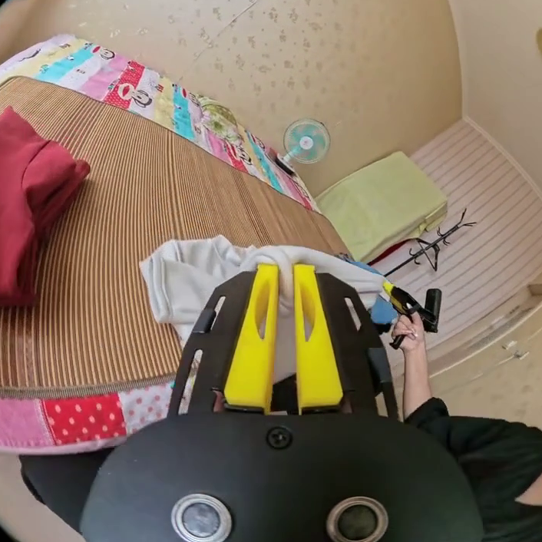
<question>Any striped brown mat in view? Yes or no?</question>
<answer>yes</answer>
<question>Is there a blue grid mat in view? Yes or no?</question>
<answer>no</answer>
